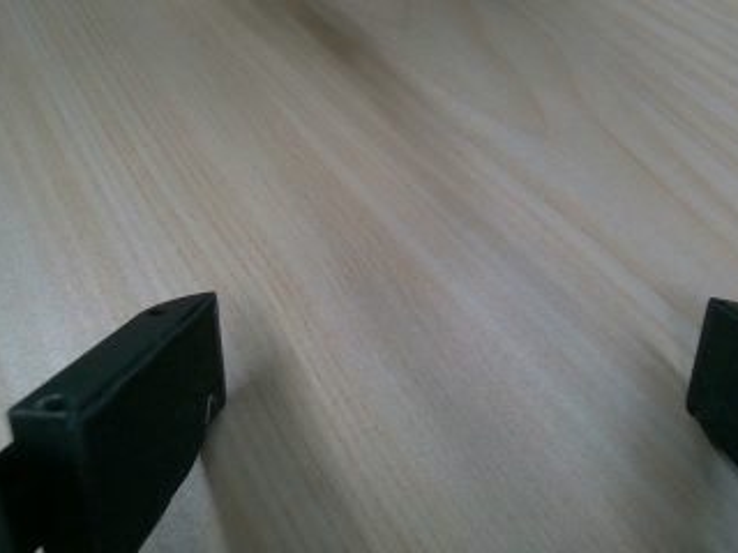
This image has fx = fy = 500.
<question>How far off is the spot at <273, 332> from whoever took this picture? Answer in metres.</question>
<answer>About 0.106 metres.</answer>
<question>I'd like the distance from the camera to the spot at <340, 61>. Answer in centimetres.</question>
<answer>About 14.3 centimetres.</answer>
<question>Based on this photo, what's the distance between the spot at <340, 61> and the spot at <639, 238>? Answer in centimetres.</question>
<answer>About 9.4 centimetres.</answer>
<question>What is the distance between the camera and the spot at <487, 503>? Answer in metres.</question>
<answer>About 0.088 metres.</answer>
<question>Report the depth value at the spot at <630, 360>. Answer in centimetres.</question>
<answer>About 9.8 centimetres.</answer>
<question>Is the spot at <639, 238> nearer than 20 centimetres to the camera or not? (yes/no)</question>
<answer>Yes.</answer>
